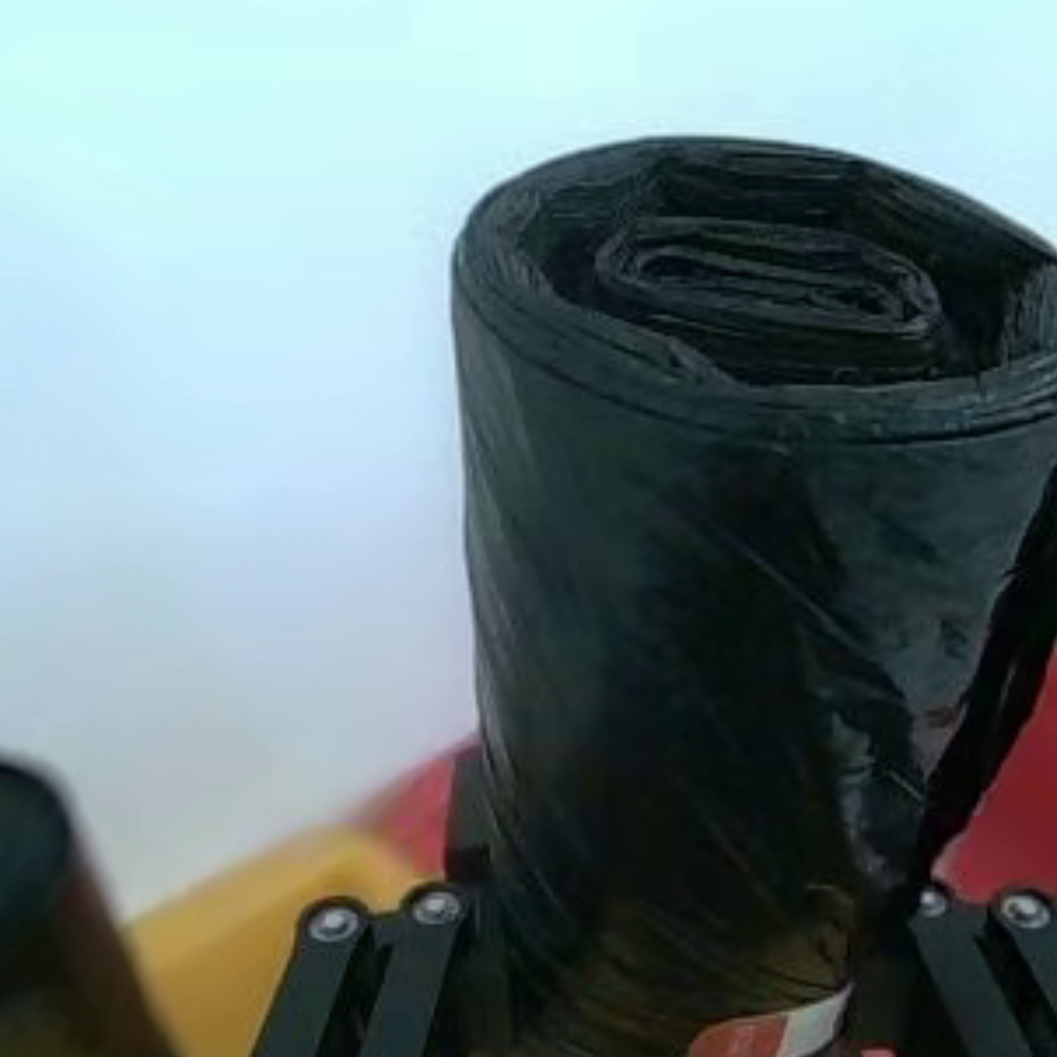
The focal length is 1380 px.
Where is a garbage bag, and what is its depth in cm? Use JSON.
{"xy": [743, 803], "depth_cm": 12.0}
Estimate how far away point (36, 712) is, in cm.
25.2
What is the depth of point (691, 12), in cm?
28.1
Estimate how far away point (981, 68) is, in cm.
35.4
